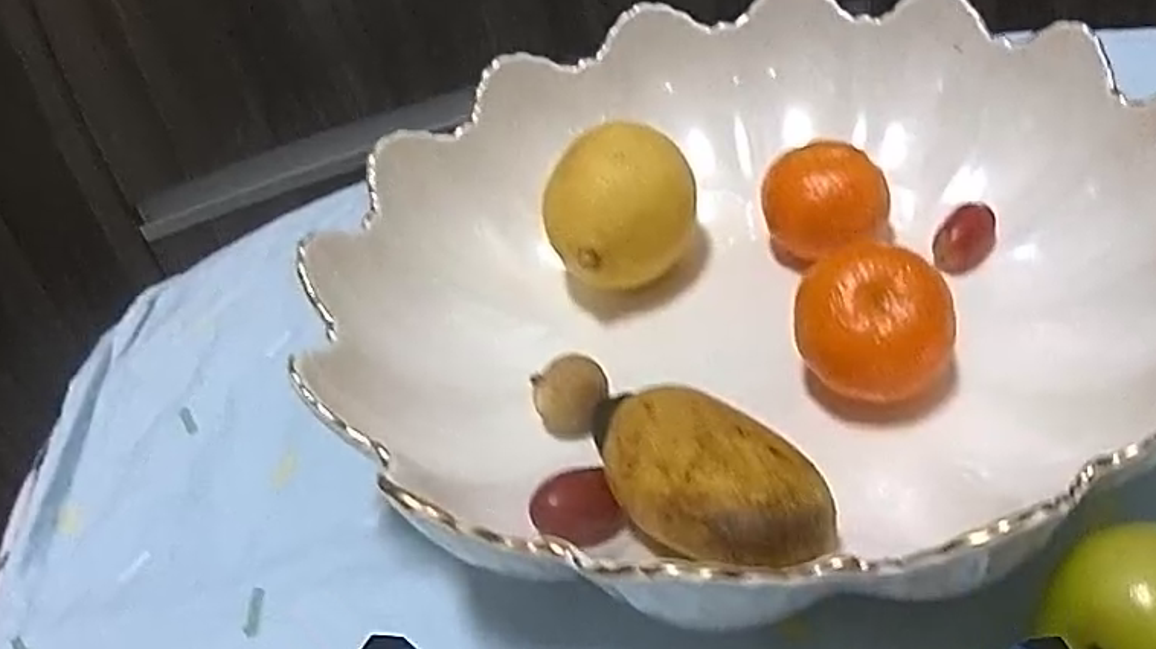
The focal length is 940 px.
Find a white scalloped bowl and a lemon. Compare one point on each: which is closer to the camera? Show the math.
White scalloped bowl: at (1085, 363), depth ≈ 26.7 cm
Lemon: at (618, 204), depth ≈ 29.7 cm
Depths: 26.7 < 29.7
Closer to the camera: white scalloped bowl
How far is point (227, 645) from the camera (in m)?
0.25
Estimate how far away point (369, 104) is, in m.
0.61
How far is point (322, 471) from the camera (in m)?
0.30
